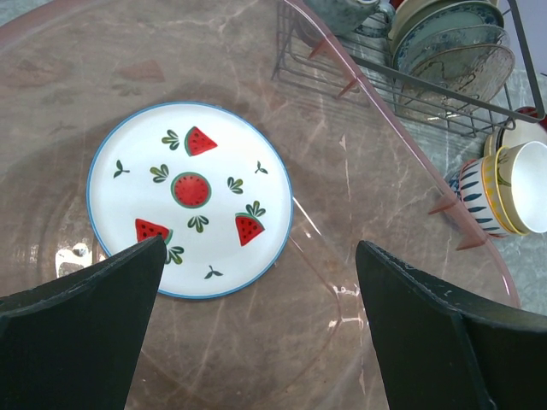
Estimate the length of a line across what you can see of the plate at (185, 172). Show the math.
Real span ≈ 20.5 cm
Edge pixels: (107, 137), (275, 258)
Apparent span = sqrt((275 - 107)^2 + (258 - 137)^2) = 207 px
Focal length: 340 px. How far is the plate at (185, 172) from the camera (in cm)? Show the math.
Depth = focal length * real span / apparent span = 340 * 20.5 / 207 = 33.7 cm
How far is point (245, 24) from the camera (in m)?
0.450
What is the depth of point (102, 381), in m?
0.098
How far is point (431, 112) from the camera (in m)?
0.535
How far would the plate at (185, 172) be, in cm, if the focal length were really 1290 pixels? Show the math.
Depth = focal length * real span / apparent span = 1290 * 20.5 / 207 = 127.8 cm
